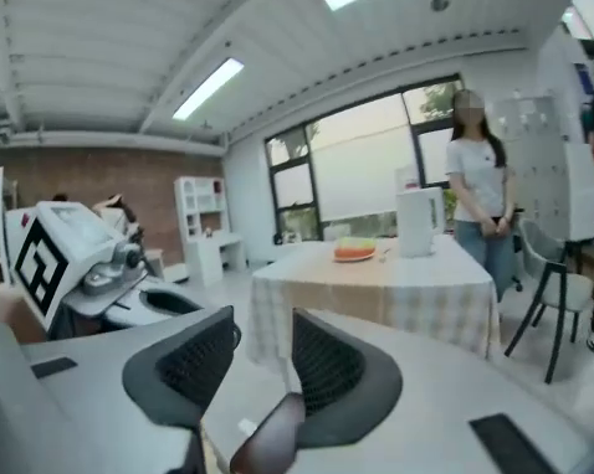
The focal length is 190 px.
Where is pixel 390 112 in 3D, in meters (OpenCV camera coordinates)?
(1.492, -1.839, 2.410)

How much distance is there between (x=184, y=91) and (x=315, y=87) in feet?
6.523

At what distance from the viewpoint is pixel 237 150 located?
3.582 meters

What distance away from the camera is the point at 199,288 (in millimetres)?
2770

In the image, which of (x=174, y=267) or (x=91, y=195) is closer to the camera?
(x=91, y=195)

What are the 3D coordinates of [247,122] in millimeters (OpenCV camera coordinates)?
(-921, -2286, 3224)

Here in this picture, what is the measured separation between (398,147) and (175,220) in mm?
3921

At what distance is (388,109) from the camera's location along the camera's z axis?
7.928 feet

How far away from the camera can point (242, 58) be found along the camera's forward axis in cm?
158.1

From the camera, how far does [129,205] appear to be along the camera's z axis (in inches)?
89.99

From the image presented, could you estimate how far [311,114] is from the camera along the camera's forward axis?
9.515ft

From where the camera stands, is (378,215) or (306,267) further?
(378,215)

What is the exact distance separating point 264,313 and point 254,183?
10.503 feet

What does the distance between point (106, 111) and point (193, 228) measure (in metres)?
2.454

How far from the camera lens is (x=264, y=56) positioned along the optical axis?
63.95 inches

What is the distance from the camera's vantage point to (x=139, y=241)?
179.0cm

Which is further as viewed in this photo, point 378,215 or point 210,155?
point 210,155
